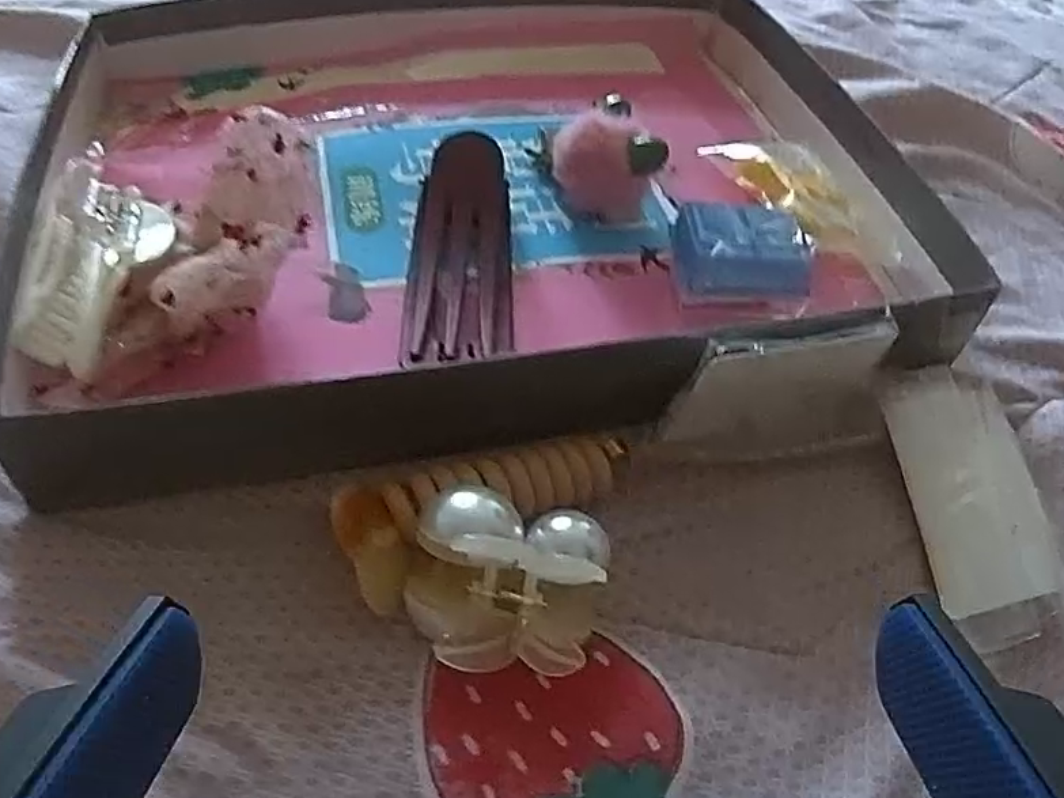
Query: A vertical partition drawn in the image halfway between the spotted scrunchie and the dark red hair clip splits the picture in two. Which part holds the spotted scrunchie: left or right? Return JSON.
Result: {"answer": "left"}
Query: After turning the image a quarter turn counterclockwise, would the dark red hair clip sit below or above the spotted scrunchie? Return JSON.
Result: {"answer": "above"}
